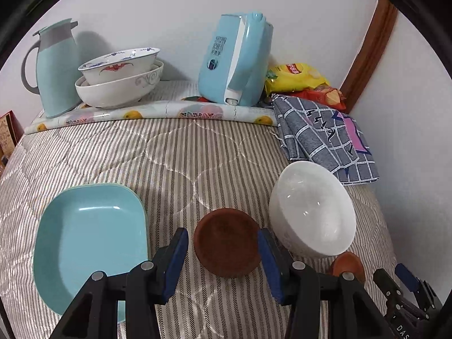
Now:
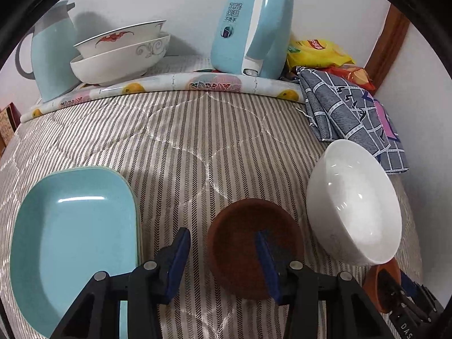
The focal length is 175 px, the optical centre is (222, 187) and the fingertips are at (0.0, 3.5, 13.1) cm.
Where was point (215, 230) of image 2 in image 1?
[200, 230]
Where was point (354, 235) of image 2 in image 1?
[307, 236]
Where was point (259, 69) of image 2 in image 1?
[239, 98]
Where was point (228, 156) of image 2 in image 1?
[210, 176]
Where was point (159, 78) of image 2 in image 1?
[154, 107]
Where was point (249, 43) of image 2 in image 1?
[231, 76]
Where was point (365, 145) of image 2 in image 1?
[325, 162]
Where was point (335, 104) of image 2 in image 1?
[301, 128]
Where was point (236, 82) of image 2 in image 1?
[218, 111]
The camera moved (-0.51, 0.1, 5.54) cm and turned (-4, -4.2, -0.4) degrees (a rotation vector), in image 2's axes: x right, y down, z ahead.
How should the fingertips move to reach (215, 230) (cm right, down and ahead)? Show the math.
Same point in image 1: (200, 230)
Lens distortion: small
Without the rotation = (200, 230) rotated by (4, 4.2, 0.4) degrees = (213, 217)
Shift in y = 217 - 230 = -13 px
Pixels from centre = 217 - 187 = 30 px
Depth = (focal length * move down - pixels from centre * move ahead) / shift = (175 * 0.1 - 30 * 5.54) / (-13) = (17.5 - 166.2) / (-13) = -148.7 / (-13) = 11.4 cm
Right of the camera = (x - centre x) * depth / focal length = (215 - 222) * 11.4 / 175 = -0.5 cm
Down from the camera = (y - centre y) * depth / focal length = (230 - 187) * 11.4 / 175 = 2.8 cm
Offset = (right, down, depth) - fingertips = (-0.5, 2.8, 11.4) - (0.0, 3.5, 13.1) = (-0.5, -0.7, -1.7) cm
Between the fingers? maybe
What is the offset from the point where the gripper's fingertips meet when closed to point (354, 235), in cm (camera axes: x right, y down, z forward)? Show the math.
Same point in image 1: (307, 236)
Lens distortion: too large to triangulate
Estimated depth ~ 14.8 cm
Right of the camera ~ 14.7 cm
Down from the camera ~ 5.3 cm
Offset = (right, down, depth) - fingertips = (14.7, 5.3, 14.8) - (0.0, 3.5, 13.1) = (14.7, 1.8, 1.7) cm
Between the fingers? no
